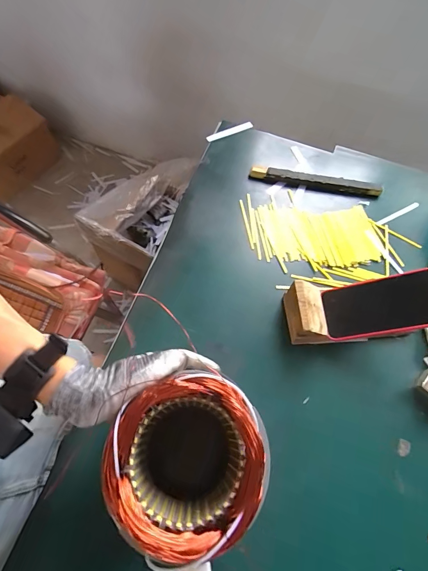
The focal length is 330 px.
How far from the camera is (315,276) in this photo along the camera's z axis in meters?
0.57

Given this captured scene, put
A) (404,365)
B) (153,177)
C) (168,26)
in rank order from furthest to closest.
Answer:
(168,26), (153,177), (404,365)

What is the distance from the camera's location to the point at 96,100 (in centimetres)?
140.6

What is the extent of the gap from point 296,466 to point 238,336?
0.19 meters

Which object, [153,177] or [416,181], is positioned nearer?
[416,181]

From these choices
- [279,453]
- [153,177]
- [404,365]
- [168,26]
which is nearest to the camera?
[279,453]

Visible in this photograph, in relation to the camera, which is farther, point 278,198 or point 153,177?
point 153,177

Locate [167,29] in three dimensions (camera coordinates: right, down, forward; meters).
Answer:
(-0.170, -0.939, 1.144)

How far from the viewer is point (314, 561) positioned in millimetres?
401

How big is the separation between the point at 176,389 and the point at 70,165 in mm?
1457

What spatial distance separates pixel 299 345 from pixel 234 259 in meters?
0.18

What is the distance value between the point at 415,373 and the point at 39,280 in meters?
0.75

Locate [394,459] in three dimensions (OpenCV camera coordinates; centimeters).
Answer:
(24.8, 23.7, 46.0)

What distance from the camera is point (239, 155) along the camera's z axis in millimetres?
675

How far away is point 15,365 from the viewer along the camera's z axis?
0.30m

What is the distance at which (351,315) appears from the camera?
0.49 metres

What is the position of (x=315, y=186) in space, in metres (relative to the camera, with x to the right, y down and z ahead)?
(0.206, -0.202, 0.646)

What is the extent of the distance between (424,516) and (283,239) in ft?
1.43

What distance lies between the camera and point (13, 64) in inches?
53.14

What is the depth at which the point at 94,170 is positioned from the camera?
58.35 inches

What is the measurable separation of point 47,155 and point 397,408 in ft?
4.75

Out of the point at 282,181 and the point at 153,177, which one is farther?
the point at 153,177

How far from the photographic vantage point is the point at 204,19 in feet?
3.54
